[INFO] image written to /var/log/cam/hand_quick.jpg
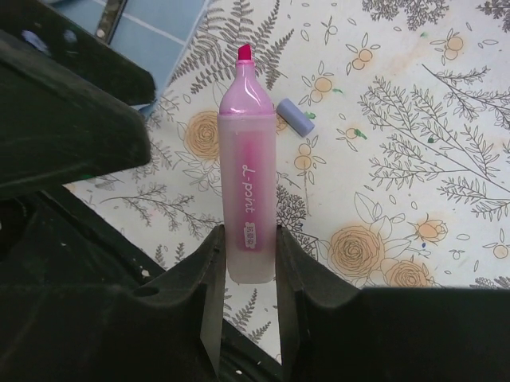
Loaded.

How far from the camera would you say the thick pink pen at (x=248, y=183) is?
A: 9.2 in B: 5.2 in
B
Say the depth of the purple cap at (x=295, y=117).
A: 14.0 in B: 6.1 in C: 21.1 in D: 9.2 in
D
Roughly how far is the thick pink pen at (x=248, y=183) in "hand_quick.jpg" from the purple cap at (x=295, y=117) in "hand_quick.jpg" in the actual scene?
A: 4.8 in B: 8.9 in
A
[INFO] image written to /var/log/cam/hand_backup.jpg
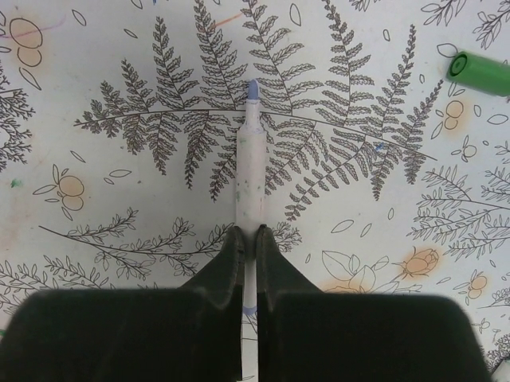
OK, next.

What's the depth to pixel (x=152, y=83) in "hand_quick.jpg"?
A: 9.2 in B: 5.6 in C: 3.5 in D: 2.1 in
B
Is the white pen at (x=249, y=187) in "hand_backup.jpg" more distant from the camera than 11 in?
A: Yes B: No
B
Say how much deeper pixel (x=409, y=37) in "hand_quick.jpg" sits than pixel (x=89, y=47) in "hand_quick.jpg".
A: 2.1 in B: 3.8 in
B
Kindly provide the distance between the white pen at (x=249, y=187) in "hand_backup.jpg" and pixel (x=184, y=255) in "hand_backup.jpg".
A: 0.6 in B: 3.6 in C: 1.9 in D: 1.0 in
C
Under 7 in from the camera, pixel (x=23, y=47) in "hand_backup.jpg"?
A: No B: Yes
B
